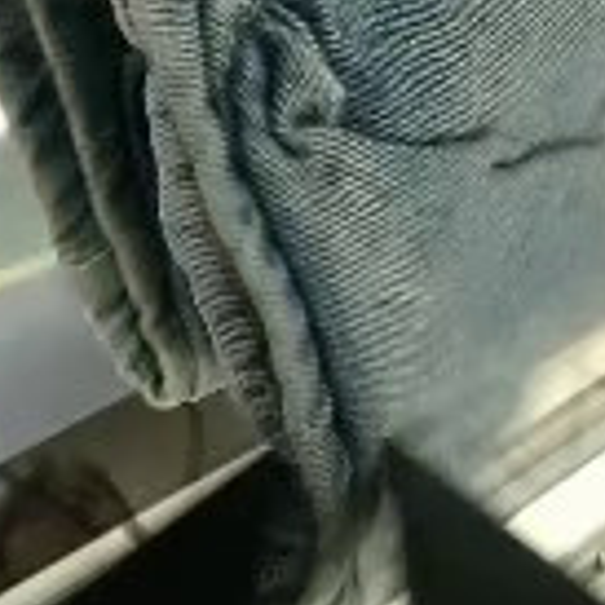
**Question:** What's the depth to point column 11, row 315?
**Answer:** It's 22.4 centimetres away.

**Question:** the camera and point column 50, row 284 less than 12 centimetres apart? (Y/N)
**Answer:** N

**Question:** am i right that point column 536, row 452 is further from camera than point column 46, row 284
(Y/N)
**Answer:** Y

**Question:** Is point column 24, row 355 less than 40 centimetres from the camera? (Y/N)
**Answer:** Y

